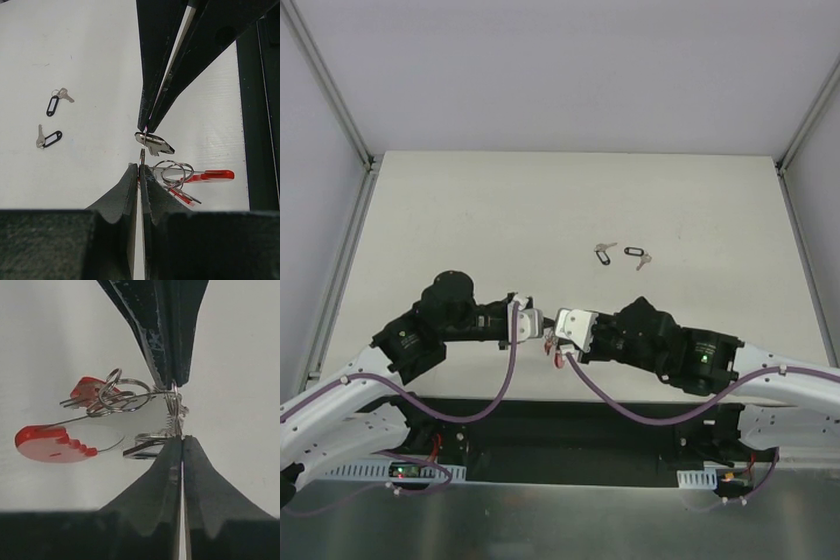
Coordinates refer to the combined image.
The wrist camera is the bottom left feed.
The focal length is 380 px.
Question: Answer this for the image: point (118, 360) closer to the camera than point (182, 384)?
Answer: nope

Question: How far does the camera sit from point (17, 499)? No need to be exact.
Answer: The distance between the camera and point (17, 499) comes out to 32 centimetres.

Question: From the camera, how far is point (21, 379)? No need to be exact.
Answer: The distance from the camera to point (21, 379) is 34 centimetres.

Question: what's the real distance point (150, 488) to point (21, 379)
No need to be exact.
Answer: The distance separating point (150, 488) and point (21, 379) is roughly 27 centimetres.

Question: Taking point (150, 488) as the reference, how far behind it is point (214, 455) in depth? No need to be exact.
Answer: Point (214, 455) is more remote from the camera than point (150, 488) by 29 centimetres.

